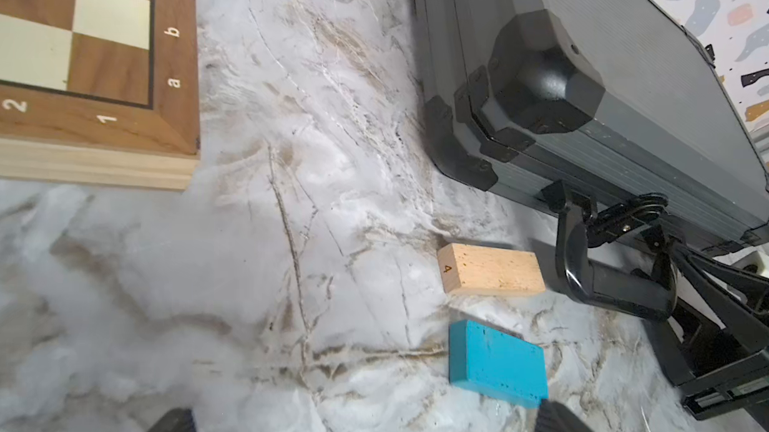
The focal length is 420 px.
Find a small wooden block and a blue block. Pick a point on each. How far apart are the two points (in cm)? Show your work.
Small wooden block: pixel (480, 271), depth ~ 24.4 cm
Blue block: pixel (496, 364), depth ~ 22.0 cm
Difference across the image ~ 4.2 cm
Depth difference = 24.4 - 22.0 = 2.4 cm
Straight-line distance = sqrt(difference across the image**2 + depth difference**2) = sqrt(4.2**2 + 2.4**2) = 4.8 cm
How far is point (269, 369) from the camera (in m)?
0.172
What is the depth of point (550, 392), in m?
0.253
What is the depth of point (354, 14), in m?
0.307
